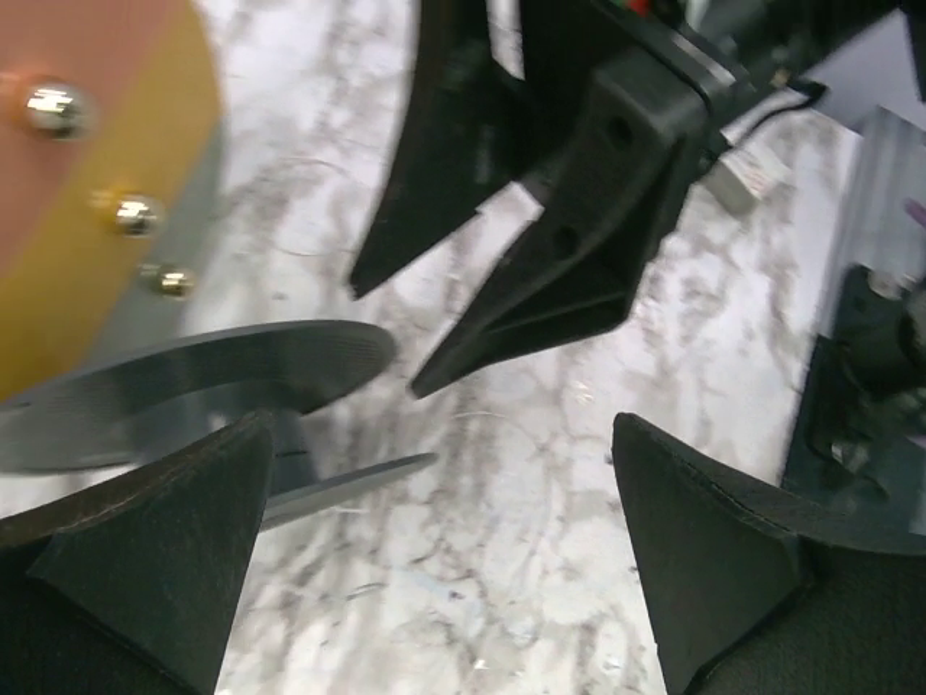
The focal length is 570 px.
> Which side of the fingers is the spool flange @ (203, 380) on, and how far over?
left by 10cm
> how far in front of the tool tip is the spool flange @ (203, 380), along the approach
roughly 6cm
